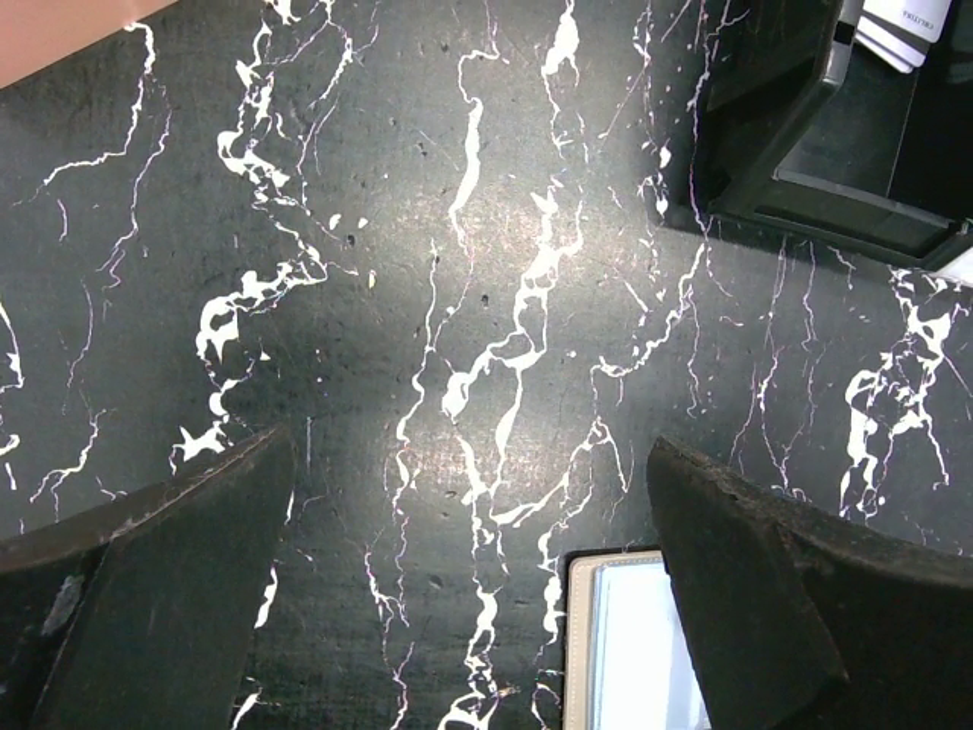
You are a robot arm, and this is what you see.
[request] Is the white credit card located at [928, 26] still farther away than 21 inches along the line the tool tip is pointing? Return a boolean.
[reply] False
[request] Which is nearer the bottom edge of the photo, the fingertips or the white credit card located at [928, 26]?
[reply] The fingertips
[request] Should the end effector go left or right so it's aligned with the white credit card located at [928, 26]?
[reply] right
